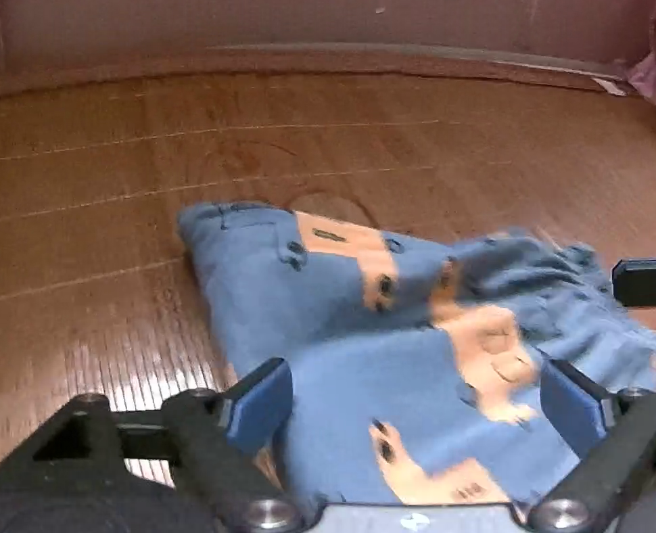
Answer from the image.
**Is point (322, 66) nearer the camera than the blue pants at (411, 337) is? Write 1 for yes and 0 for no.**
0

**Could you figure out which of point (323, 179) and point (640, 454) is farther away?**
point (323, 179)

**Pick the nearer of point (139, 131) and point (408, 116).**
point (139, 131)

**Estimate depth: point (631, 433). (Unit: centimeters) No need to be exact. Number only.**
7

